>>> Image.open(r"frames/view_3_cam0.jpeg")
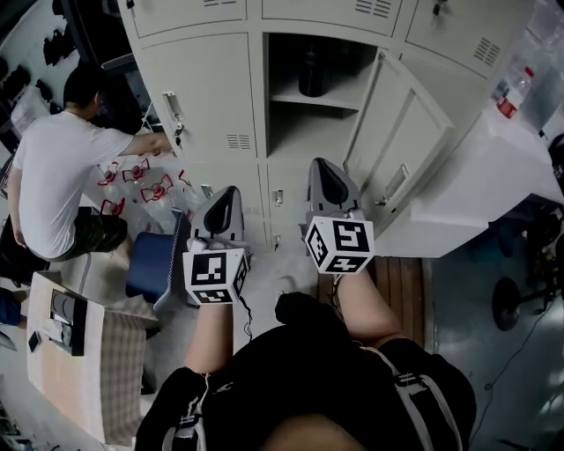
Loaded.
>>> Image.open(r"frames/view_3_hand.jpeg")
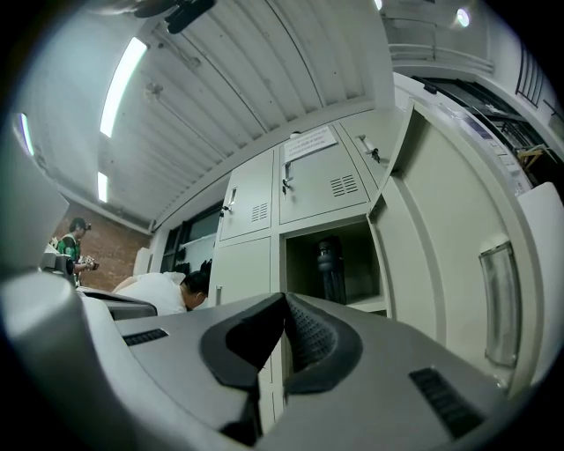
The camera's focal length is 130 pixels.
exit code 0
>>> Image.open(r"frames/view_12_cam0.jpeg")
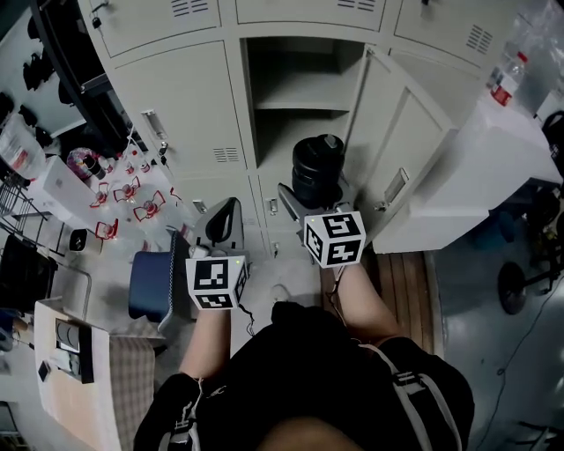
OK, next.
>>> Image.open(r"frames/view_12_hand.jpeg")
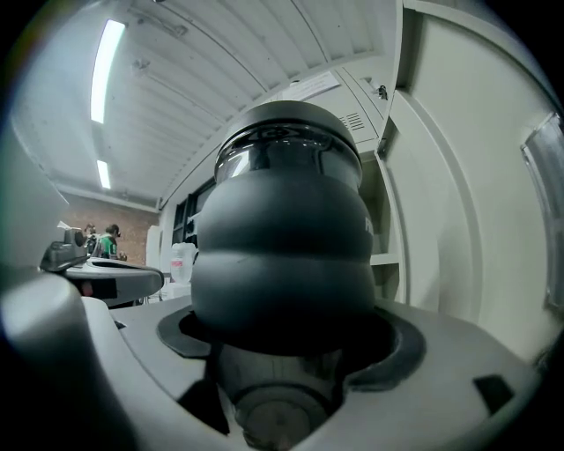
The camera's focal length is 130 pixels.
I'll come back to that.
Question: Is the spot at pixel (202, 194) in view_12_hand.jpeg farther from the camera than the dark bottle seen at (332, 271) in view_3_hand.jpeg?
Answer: Yes

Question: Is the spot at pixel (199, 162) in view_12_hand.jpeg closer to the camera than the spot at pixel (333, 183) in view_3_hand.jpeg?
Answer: No

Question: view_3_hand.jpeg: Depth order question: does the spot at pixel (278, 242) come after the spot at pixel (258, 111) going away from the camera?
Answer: No

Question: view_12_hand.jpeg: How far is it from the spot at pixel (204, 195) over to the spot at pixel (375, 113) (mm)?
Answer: 3069 mm

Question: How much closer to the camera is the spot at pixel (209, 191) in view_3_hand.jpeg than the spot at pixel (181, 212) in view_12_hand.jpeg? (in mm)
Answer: 1086 mm

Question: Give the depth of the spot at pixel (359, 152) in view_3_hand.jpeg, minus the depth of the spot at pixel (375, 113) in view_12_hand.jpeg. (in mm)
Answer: 146 mm

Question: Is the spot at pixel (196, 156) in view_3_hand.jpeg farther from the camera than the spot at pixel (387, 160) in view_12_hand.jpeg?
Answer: Yes

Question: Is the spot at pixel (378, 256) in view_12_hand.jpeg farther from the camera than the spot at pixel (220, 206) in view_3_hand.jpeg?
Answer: No

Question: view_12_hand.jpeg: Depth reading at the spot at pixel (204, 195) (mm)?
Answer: 2587 mm

